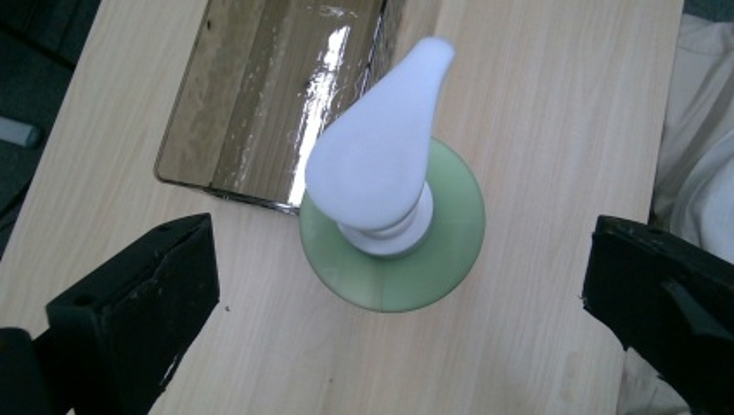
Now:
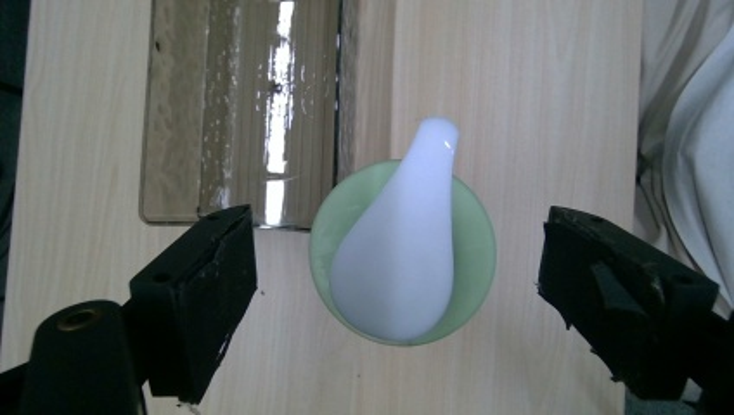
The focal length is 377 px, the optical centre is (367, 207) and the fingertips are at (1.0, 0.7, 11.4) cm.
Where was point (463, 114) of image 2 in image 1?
[481, 139]
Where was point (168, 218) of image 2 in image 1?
[181, 181]
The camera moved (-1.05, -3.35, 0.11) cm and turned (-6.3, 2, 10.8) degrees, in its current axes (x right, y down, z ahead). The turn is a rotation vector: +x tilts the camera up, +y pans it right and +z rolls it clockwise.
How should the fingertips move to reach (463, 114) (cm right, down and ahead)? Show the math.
In image 1: (481, 139)
Lens distortion: small
With the camera's turn undone = (481, 139) rotated by (6.3, -2, -10.8) degrees = (451, 77)
Shift in y = 77 - 114 = -37 px
Pixels from centre = 77 - 207 = -130 px
Depth = (focal length × move down - pixels from centre × move ahead) / shift = (377 × (-3.35) - (-130) × 0.11) / (-37) = (-1262.95 - (-14.3)) / (-37) = -1248.65 / (-37) = 33.7 cm
Right of the camera = (x - centre x) × depth / focal length = (463 - 367) × 33.7 / 377 = 8.6 cm
Down from the camera = (y - centre y) × depth / focal length = (114 - 207) × 33.7 / 377 = -8.3 cm
From the fingertips = (right, down, depth) - fingertips = (8.6, -8.3, 33.7) - (1.0, 0.7, 11.4) = (7.6, -9.0, 22.3) cm
Would the fingertips close on that exact spot? no
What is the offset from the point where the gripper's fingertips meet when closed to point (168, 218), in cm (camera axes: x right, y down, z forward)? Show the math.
In image 1: (181, 181)
Lens distortion: small
With the camera's turn undone = (181, 181) rotated by (6.3, -2, -10.8) degrees = (157, 176)
Shift in y = 176 - 218 = -42 px
Pixels from centre = 176 - 207 = -31 px
Depth = (focal length × move down - pixels from centre × move ahead) / shift = (377 × (-3.35) - (-31) × 0.11) / (-42) = (-1262.95 - (-3.41)) / (-42) = -1259.54 / (-42) = 30.0 cm
Right of the camera = (x - centre x) × depth / focal length = (168 - 367) × 30.0 / 377 = -15.8 cm
Down from the camera = (y - centre y) × depth / focal length = (218 - 207) × 30.0 / 377 = 0.9 cm
From the fingertips = (right, down, depth) - fingertips = (-15.8, 0.9, 30.0) - (1.0, 0.7, 11.4) = (-16.8, 0.2, 18.6) cm
Would the fingertips close on that exact spot? no
